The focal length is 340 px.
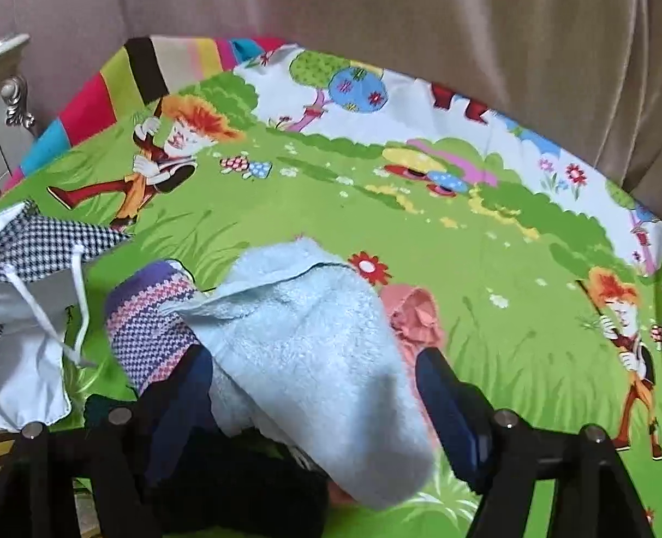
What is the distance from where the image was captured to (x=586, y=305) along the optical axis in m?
0.301

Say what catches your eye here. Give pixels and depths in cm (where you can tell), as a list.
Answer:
- dark cloth [244,488]: 14.4 cm
- light blue towel [304,351]: 14.9 cm
- pink cloth [413,318]

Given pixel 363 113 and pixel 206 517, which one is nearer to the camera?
pixel 206 517

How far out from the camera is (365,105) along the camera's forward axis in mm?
507

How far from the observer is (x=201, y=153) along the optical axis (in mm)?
375

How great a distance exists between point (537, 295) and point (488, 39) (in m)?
0.358

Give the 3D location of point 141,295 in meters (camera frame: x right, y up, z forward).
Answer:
(-0.128, -0.019, 0.202)

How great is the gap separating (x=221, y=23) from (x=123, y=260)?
0.468 meters

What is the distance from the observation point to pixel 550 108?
1.313 feet

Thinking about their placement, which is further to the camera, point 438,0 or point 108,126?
point 438,0

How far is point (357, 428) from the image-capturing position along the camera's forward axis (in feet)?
0.462

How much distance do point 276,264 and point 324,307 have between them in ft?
0.133

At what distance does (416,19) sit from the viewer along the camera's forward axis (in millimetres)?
380

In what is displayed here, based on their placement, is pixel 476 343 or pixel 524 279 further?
pixel 524 279

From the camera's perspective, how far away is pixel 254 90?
1.588ft

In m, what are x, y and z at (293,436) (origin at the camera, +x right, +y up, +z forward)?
(-0.016, -0.077, 0.141)

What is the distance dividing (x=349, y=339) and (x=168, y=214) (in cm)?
23.8

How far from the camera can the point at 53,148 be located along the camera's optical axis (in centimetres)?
24.7
